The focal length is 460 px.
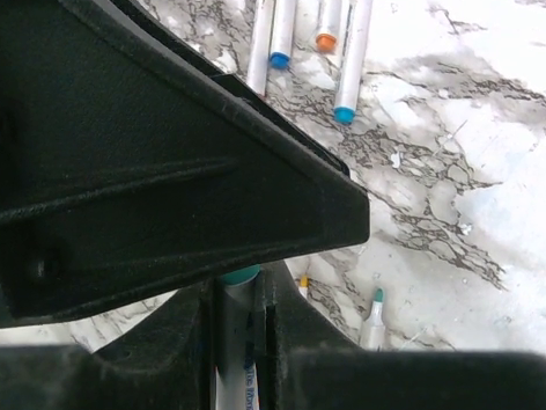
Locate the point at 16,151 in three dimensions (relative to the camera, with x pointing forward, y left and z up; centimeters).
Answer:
(8.6, 4.9, 1.0)

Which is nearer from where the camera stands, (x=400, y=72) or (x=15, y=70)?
(x=15, y=70)

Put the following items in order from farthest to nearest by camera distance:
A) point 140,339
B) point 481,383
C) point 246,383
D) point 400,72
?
point 400,72 > point 246,383 > point 140,339 > point 481,383

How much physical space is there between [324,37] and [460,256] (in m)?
0.153

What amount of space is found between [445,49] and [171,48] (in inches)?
8.40

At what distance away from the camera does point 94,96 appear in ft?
0.280

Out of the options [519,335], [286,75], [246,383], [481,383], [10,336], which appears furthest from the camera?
[10,336]

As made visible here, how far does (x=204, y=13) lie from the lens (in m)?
0.317

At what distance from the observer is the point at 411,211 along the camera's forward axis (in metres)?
0.268

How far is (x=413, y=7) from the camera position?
277 mm

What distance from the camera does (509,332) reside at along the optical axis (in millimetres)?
248

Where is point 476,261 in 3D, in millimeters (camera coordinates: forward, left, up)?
(256, -113, -31)

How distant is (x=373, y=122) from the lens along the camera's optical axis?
0.912ft

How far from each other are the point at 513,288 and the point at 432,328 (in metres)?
0.048

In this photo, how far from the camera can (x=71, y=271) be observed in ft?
0.317

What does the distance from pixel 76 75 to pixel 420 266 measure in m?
0.225

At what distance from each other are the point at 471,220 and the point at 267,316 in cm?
19.8

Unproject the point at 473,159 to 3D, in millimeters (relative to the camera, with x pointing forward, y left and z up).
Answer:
(261, -114, 26)

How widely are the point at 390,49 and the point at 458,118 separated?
0.194 feet

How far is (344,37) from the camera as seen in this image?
0.942ft

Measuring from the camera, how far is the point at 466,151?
0.262 metres

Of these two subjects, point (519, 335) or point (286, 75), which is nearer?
point (519, 335)

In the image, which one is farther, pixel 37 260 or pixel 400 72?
pixel 400 72
